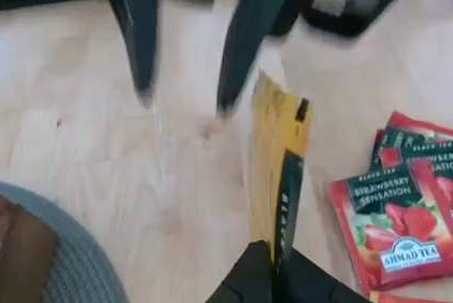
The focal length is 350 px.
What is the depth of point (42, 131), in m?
0.29
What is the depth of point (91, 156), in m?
0.28
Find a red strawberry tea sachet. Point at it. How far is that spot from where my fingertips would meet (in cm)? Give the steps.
Where the fingertips would meet: at (264, 249), depth ≈ 11.0 cm
Red strawberry tea sachet: at (405, 244), depth ≈ 20.7 cm
Forward = object depth - fingertip depth = 20.7 - 11.0 = 9.7 cm
Right of the fingertips ≈ 9.3 cm
Down from the fingertips ≈ 1.4 cm
Straight-line distance = √(forward² + right² + down²) = √(9.7² + 9.3² + 1.4²) = 13.5 cm
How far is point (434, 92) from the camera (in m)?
0.28
